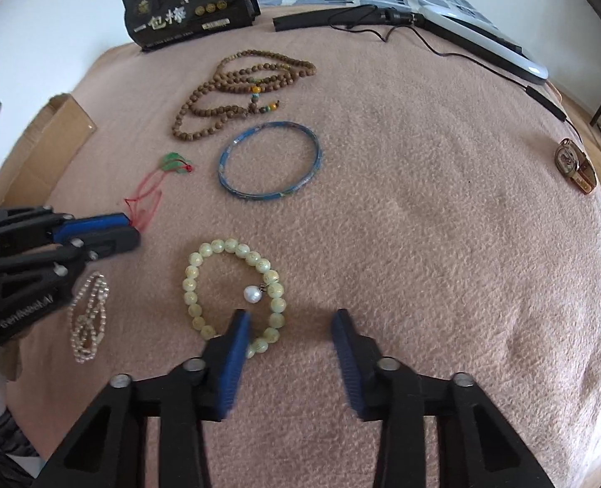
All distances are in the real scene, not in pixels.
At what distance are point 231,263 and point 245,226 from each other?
23 mm

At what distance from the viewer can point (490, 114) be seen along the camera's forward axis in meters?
0.169

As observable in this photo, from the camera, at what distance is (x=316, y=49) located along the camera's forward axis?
9.00 inches

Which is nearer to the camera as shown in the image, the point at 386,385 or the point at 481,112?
the point at 386,385

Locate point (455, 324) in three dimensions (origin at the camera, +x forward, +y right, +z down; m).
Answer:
(0.112, 0.081, 0.041)

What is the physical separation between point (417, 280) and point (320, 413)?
0.082m

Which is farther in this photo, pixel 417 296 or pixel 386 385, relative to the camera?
pixel 417 296

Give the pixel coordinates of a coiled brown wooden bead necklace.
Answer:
[238,94]

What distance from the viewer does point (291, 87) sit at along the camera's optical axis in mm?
197

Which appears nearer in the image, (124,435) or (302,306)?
(124,435)

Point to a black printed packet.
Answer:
[190, 10]

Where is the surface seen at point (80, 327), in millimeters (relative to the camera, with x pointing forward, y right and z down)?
(126, -156, 59)

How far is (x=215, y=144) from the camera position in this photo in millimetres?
176

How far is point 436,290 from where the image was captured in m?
0.120

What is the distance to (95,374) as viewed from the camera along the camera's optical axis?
11.5cm

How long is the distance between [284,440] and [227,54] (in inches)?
14.72

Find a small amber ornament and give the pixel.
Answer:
(575, 168)

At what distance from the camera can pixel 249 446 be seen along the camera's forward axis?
98mm

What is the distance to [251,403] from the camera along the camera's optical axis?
0.107 m

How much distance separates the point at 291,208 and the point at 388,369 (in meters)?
0.101

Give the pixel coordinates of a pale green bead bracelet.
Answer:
(234, 289)

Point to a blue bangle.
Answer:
[269, 162]
